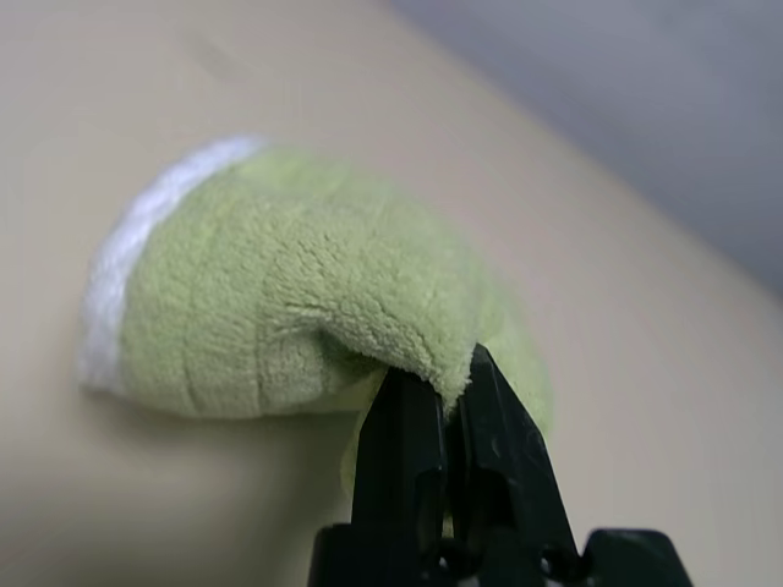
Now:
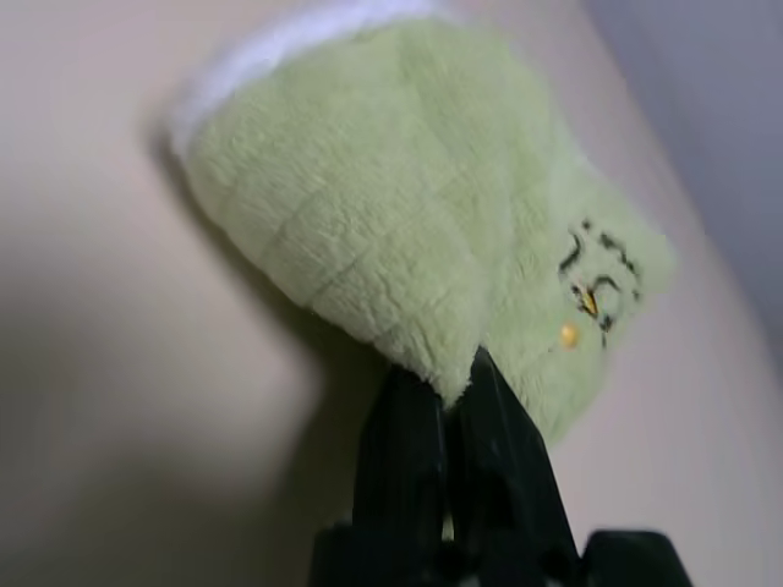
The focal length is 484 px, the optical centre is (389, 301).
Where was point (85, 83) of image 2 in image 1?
out of view
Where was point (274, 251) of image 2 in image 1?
moved
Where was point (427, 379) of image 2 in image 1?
moved
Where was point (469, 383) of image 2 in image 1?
on the gripper
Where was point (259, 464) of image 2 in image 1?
out of view
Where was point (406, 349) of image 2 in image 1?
moved
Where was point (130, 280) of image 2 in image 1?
out of view
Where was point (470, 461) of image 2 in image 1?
on the gripper
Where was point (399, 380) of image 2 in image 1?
on the gripper
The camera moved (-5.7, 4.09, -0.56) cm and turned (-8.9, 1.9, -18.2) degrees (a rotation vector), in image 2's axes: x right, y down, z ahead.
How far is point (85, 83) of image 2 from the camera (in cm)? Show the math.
Same point in image 1: out of view, so can't triangulate
Depth ~ 9.7 cm
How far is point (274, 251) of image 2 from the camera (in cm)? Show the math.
Same point in image 1: it moved, so can't triangulate
Depth ~ 9.4 cm
